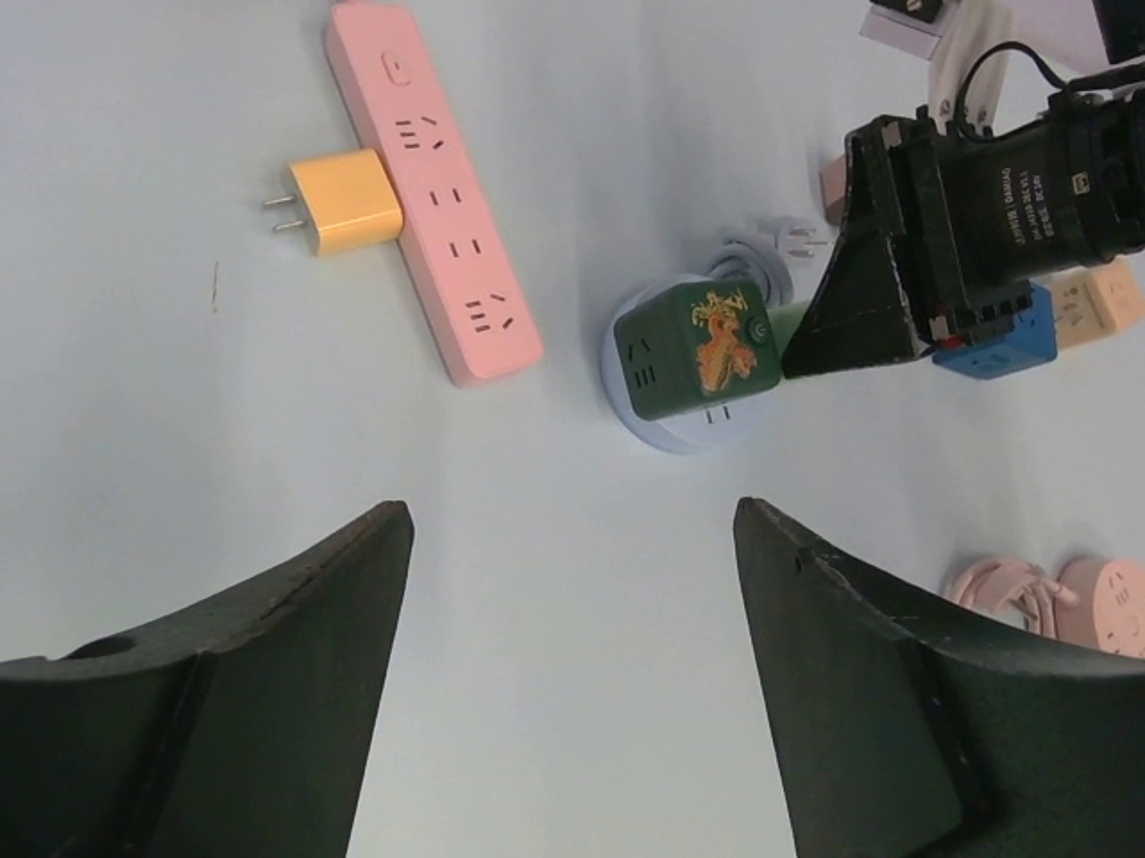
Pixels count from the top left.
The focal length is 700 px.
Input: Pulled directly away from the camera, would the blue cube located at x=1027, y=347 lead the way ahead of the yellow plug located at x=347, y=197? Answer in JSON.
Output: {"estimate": "yes"}
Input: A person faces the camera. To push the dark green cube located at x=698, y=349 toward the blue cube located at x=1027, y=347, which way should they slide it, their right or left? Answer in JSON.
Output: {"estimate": "left"}
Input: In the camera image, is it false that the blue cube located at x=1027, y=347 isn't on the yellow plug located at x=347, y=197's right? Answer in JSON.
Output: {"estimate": "yes"}
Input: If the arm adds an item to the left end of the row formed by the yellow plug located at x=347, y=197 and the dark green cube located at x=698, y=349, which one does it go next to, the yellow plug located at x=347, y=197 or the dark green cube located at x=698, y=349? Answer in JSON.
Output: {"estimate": "the yellow plug"}
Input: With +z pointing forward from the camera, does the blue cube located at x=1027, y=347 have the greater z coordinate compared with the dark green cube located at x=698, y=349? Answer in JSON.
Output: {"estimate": "yes"}
